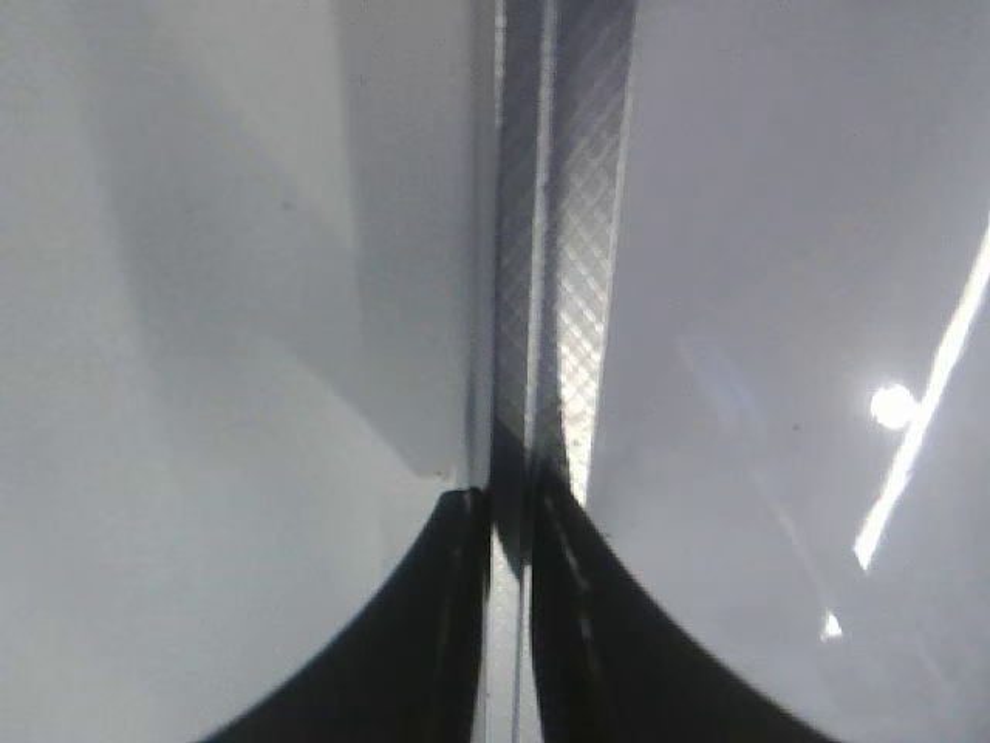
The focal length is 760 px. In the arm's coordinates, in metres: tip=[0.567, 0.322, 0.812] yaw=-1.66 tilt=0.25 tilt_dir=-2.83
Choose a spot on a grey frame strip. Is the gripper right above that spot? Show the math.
Grey frame strip: pixel (580, 232)
Spot straight below the gripper: (509, 522)
Offset right in the picture ≈ 0.011 m
Offset up in the picture ≈ 0.048 m
Picture right, in the arm's axes = (cos(yaw), sin(yaw)) = (cos(-1.66), sin(-1.66)) = (-0.089, -0.996)
Picture up, in the arm's axes = (-sin(yaw), cos(yaw)) = (0.996, -0.089)
Move = offset right * picture right + offset up * picture up = 0.011 * (-0.089, -0.996) + 0.048 * (0.996, -0.089) = (0.047, -0.015) m
Goal = tip + move = (0.567, 0.322) + (0.047, -0.015) = (0.614, 0.307) m
Distance to move = sqrt(0.047^2 + (-0.015)^2) = 0.049 m
Lined up (within 0.02 m)? 0.049 >= 0.02, so no
